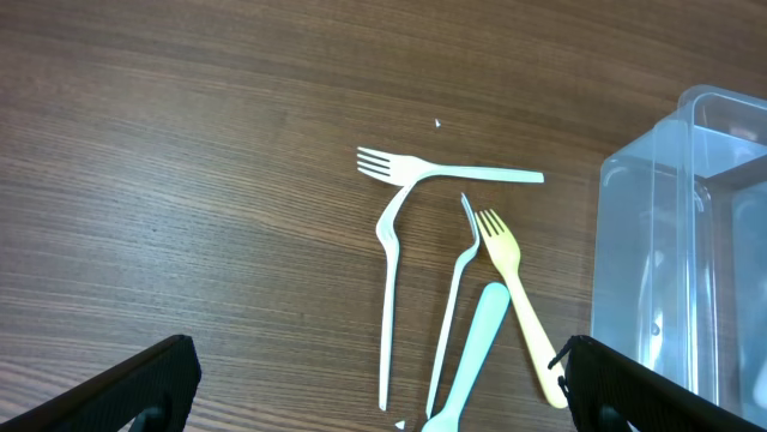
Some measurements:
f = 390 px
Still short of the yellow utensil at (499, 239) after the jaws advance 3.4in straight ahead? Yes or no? Yes.
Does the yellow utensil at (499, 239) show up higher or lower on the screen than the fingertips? In the photo, the yellow utensil at (499, 239) appears higher than the fingertips.
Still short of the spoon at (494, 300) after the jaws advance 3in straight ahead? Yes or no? Yes.
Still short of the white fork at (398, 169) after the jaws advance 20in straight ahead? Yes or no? No.
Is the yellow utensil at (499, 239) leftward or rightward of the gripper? Right, as far as I can tell.
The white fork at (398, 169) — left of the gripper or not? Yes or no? No.
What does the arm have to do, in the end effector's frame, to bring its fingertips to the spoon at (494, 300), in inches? Go 3.4in right, 4.8in down and 6.9in forward.
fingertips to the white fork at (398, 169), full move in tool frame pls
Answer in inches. Go 0.5in right, 1.4in down and 9.4in forward.
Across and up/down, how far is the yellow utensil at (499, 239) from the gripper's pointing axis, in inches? Move 3.7in right and 3.3in down.
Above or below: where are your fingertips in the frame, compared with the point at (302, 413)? In the frame, the fingertips are above the point at (302, 413).
